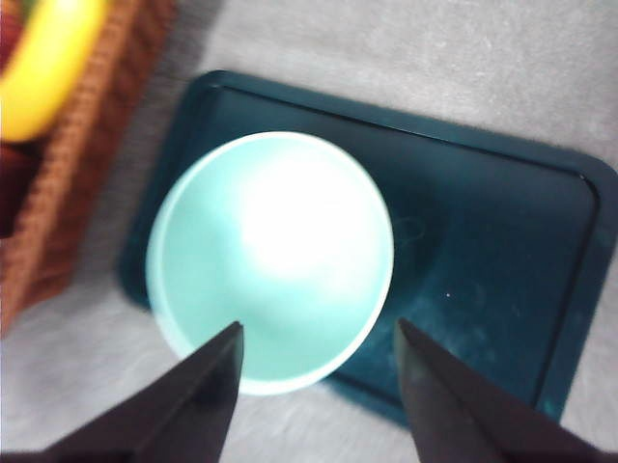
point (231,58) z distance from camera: 296 mm.
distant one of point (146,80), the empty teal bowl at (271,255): Point (146,80).
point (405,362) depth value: 106 mm.
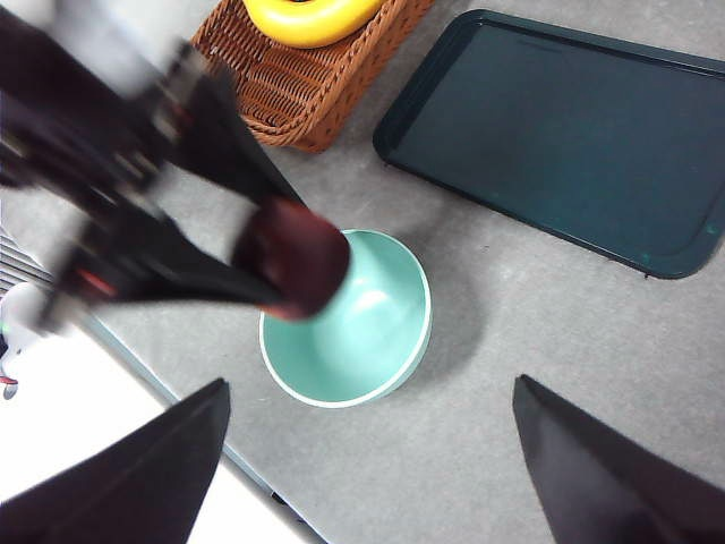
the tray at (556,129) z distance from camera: 386 mm.
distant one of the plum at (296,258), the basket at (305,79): The basket.
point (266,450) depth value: 373 mm.
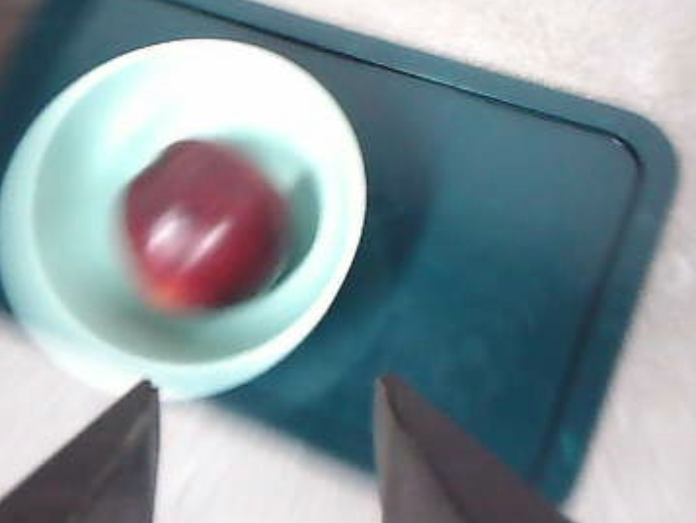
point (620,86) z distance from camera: 347 mm.
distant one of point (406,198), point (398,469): Point (406,198).
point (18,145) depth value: 361 mm.
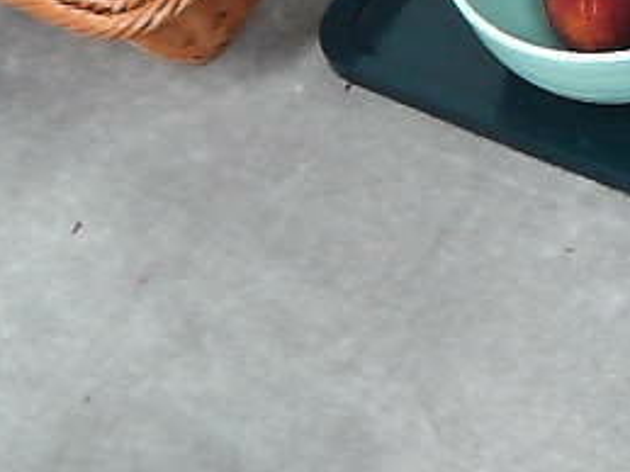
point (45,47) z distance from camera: 509 mm.
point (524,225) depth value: 379 mm.
